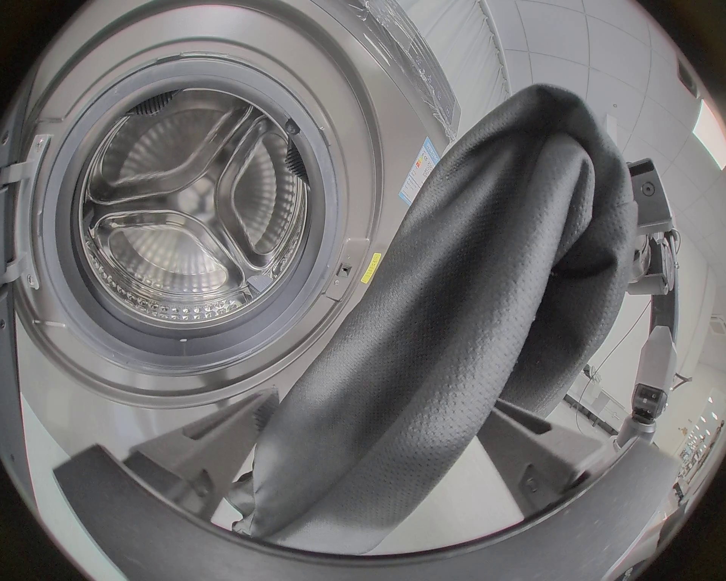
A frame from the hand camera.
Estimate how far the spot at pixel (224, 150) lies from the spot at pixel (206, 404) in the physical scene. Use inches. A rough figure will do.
About 18 inches
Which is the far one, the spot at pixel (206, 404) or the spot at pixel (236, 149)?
The spot at pixel (236, 149)
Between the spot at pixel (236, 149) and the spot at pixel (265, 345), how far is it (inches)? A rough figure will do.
About 16 inches
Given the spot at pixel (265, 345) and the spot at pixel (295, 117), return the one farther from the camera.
The spot at pixel (265, 345)
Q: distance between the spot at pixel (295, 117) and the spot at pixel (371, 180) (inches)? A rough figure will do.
About 5 inches
